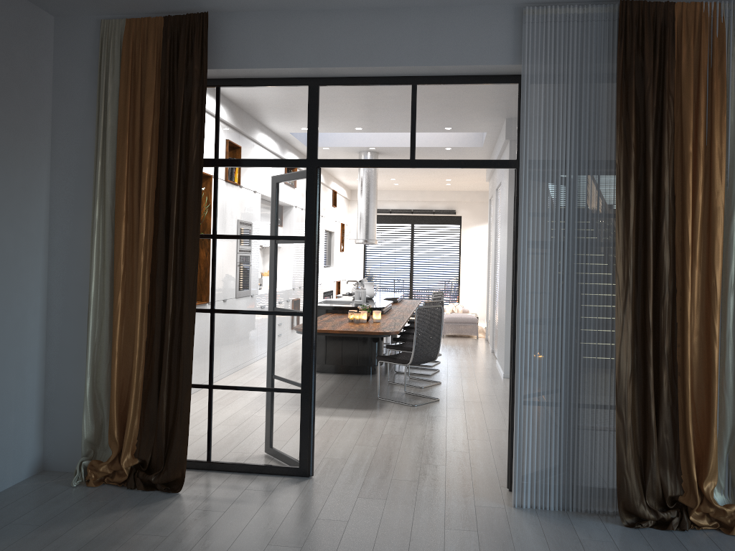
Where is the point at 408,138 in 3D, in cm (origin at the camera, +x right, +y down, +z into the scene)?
(27, -80, 423)

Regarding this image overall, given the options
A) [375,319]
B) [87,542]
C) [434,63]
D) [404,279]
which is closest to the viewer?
[87,542]

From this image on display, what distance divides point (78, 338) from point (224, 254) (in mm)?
1118

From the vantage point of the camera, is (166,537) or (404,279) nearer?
(166,537)

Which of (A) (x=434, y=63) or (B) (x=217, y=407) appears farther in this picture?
(B) (x=217, y=407)

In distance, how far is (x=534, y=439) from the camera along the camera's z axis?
3844mm

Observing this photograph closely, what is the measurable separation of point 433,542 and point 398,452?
1569mm

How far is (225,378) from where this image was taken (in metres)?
4.38

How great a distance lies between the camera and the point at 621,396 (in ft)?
11.9

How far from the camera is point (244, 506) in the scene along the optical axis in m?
3.76

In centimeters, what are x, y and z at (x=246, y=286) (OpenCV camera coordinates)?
(-83, 19, 436)

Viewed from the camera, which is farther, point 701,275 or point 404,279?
point 404,279

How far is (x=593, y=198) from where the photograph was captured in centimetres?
382

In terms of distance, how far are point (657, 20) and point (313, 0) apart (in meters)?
2.06

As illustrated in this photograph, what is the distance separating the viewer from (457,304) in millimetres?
14822

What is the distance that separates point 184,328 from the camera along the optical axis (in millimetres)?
3996

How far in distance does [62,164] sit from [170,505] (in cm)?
234

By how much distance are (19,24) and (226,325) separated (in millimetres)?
2302

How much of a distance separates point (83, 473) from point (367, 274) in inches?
519

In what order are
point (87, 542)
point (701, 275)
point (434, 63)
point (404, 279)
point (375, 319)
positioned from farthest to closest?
1. point (404, 279)
2. point (375, 319)
3. point (434, 63)
4. point (701, 275)
5. point (87, 542)

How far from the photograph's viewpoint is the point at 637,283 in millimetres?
3712

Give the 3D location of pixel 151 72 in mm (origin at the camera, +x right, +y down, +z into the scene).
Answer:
(-1411, -1213, 4149)

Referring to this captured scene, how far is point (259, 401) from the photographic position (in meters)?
4.34
